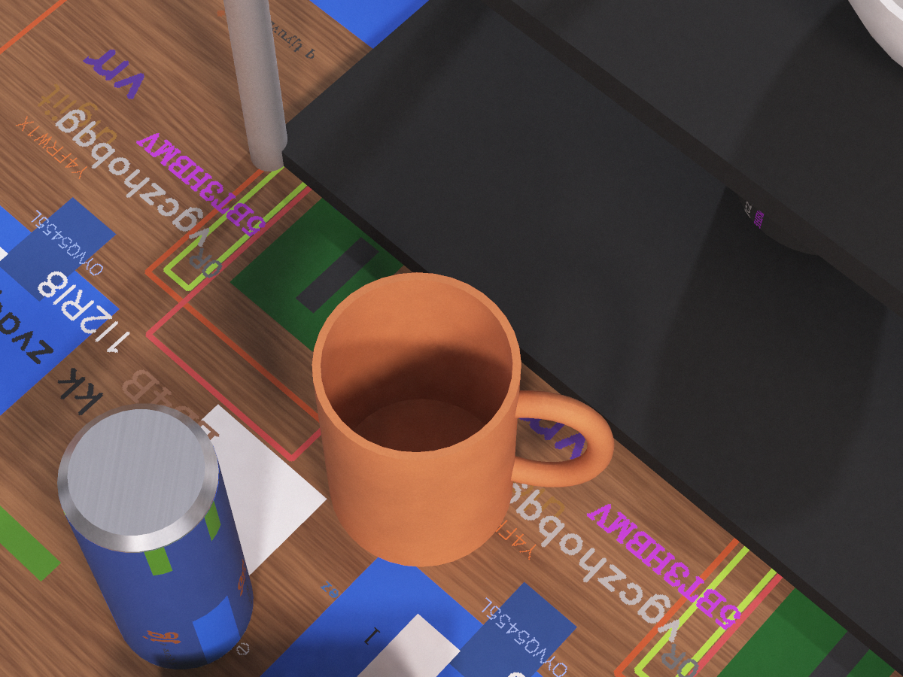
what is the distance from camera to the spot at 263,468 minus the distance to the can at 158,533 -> My estimate is 155 mm.
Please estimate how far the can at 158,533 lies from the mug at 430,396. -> Just about 188 mm.
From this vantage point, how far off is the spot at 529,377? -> Close to 809 mm.
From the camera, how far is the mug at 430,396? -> Approximately 798 mm.
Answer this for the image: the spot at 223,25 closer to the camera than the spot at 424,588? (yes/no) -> No.
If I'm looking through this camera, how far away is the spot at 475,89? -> I'd say 859 mm.
